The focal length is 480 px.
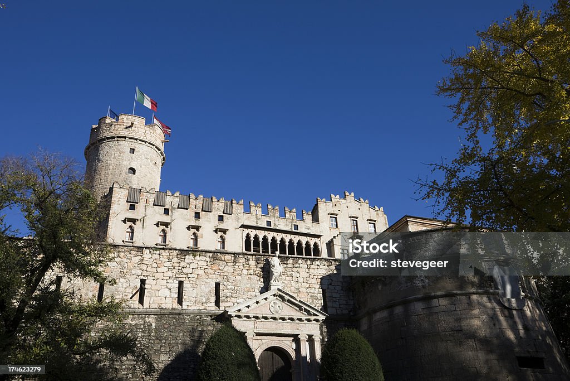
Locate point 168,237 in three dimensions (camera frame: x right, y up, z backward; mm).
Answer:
(-10472, -4219, -43594)

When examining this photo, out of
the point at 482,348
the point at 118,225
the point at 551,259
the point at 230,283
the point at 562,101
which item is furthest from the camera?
the point at 118,225

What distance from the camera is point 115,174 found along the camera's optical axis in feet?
156

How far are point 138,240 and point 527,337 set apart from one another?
106 feet

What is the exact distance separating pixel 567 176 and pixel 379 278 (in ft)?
33.5

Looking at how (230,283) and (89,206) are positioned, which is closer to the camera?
(89,206)

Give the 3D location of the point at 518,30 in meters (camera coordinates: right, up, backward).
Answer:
(7.08, 4.83, -14.65)

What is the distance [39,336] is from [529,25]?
17.5 metres

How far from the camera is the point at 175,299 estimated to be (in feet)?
66.0

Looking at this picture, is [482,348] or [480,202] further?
[482,348]

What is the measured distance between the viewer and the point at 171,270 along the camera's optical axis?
2069 centimetres

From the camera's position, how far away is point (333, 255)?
39.8 m

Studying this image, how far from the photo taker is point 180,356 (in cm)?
1862

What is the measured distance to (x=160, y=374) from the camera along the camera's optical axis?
17984mm

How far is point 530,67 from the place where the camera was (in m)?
14.2

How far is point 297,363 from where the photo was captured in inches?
757

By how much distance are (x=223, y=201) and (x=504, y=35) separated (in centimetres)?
3541

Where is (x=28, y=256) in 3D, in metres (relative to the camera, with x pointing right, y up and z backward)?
(-7.98, -2.06, -15.01)

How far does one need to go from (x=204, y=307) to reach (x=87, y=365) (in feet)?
18.9

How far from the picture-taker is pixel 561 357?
19.1m

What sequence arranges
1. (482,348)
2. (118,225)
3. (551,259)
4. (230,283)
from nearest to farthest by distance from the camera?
(551,259), (482,348), (230,283), (118,225)

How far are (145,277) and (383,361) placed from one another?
411 inches

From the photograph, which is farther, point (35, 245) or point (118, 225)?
point (118, 225)
